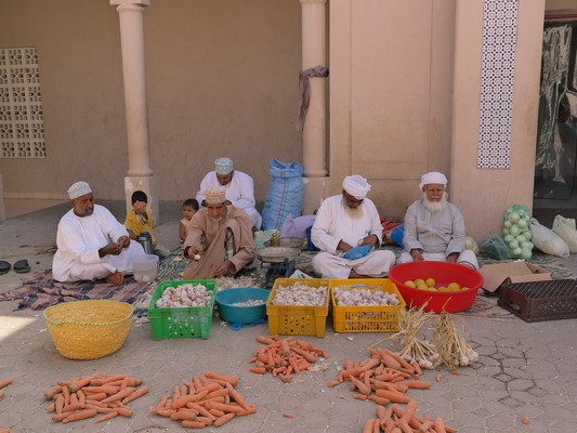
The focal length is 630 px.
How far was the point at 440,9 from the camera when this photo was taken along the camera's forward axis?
7423 millimetres

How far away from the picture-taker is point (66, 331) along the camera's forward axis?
439 centimetres

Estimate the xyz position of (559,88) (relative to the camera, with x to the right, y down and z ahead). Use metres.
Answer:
(4.28, -2.03, 9.94)

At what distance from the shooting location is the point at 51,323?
4424 millimetres

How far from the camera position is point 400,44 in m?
7.57

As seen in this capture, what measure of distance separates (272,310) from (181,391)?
3.46 feet

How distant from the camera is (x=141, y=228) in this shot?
730 centimetres

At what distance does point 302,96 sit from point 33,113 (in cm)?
561

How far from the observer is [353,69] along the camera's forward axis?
7.71 metres

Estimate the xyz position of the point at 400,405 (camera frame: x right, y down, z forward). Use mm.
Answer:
(669, 1132, 3777)

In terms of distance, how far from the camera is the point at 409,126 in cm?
774

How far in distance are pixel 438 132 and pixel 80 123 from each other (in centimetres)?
640

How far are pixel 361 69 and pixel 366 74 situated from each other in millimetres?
84

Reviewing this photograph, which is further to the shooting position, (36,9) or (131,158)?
(36,9)

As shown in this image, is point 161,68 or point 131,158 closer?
point 131,158

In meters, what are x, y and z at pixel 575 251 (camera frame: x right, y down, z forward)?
(3.26, 0.40, 7.13)

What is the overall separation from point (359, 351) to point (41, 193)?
861 centimetres

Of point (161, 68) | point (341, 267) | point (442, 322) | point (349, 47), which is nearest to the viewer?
point (442, 322)

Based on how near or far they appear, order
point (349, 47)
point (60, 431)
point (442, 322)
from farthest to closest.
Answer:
point (349, 47) > point (442, 322) > point (60, 431)

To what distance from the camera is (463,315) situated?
5255 mm

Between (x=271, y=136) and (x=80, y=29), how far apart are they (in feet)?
12.1

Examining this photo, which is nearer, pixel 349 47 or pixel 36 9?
pixel 349 47

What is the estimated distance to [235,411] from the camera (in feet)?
12.2
